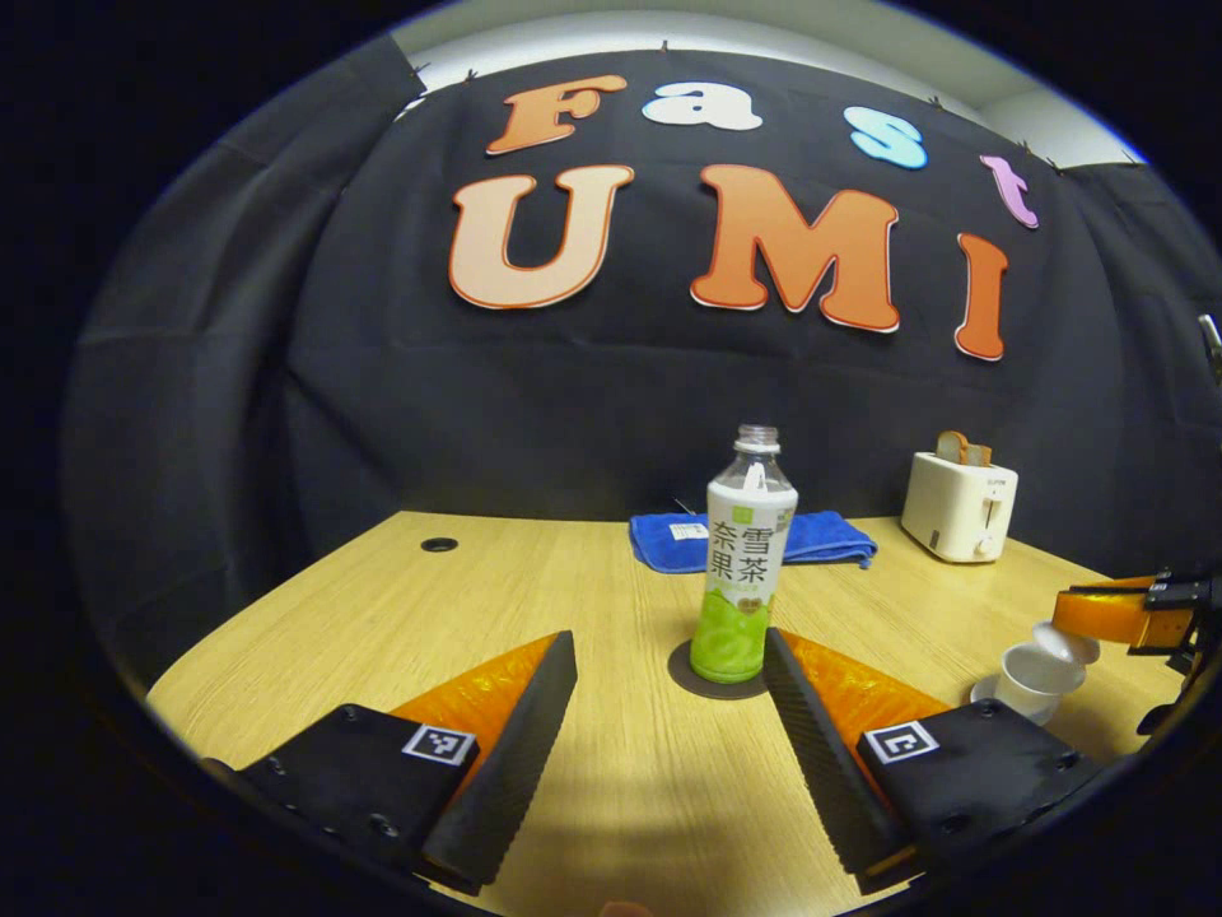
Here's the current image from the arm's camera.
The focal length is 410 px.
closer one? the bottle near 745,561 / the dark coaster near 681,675 the bottle
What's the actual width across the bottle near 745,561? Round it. 0.05 m
